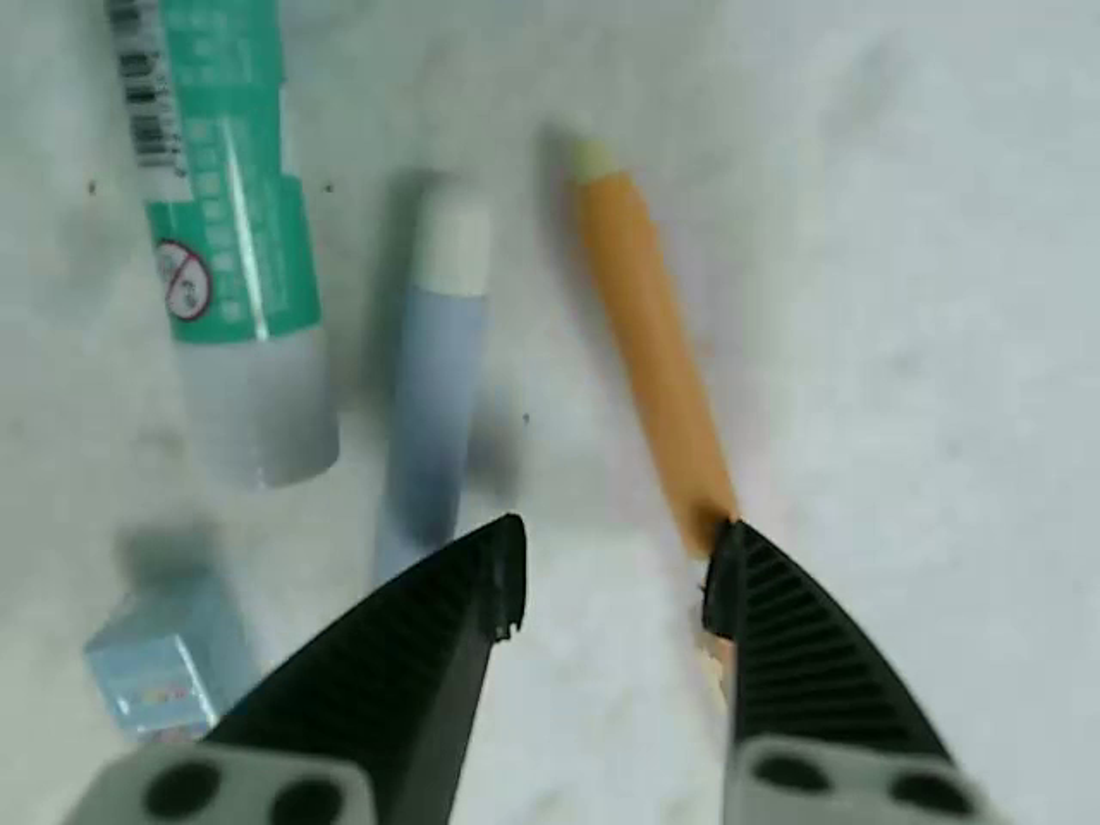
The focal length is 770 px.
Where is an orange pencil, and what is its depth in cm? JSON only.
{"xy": [652, 329], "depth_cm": 13.7}
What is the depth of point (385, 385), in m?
0.141
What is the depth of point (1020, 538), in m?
0.169
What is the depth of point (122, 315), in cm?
12.9
